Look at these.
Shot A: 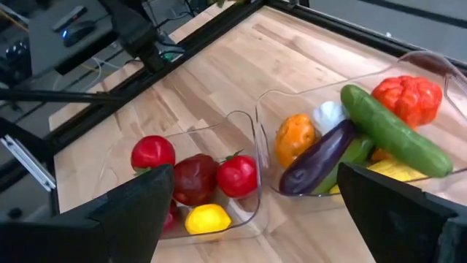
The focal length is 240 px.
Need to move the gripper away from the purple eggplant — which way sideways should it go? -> left
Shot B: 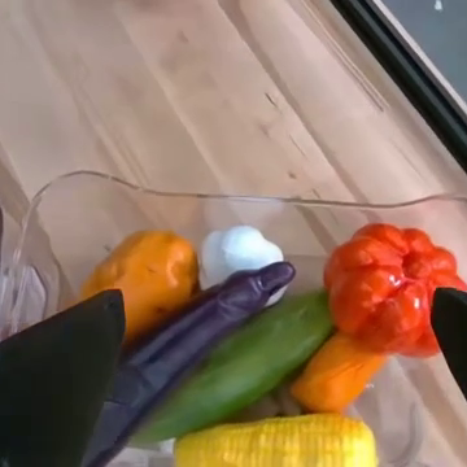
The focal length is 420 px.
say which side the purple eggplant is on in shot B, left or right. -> left
